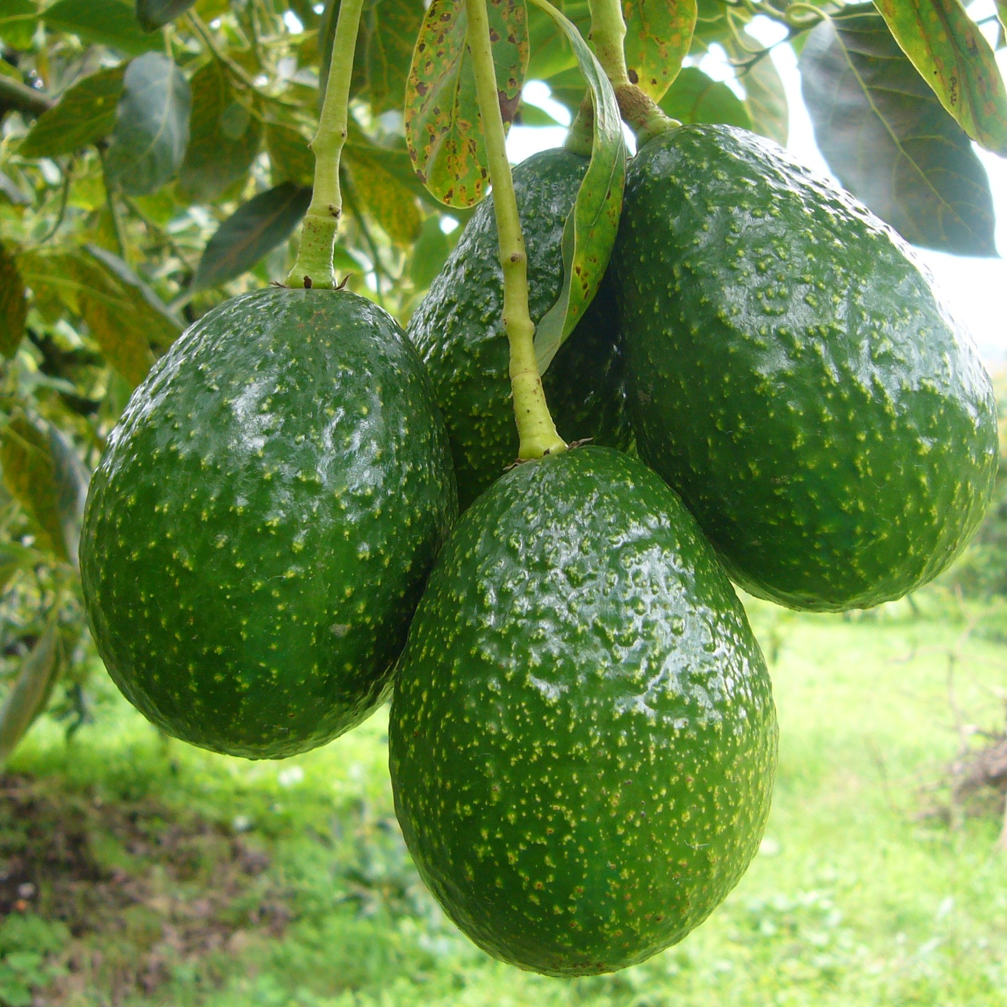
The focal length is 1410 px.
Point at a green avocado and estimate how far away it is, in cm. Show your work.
Location: (580, 720)
Endpoints: (580, 451), (580, 970)
Size in pixels = 970 − 451 = 519 px
Physical size ≈ 9.8 cm
Depth = focal length × physical size ÷ size in pixels = 1410 × 9.8 ÷ 519 = 26.6 cm
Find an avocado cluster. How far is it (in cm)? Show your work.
Location: (547, 565)
Endpoints: (148, 712), (966, 339)
Size in pixels = √((966 − 148)² + (712 − 339)²) = 899 px
Physical size ≈ 17.9 cm
Depth = focal length × physical size ÷ size in pixels = 1410 × 17.9 ÷ 899 = 28.1 cm
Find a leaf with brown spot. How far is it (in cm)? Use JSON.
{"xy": [457, 85], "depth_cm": 34.8}
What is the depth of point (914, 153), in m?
0.370
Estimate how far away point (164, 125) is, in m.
0.456
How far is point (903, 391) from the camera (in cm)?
28.5
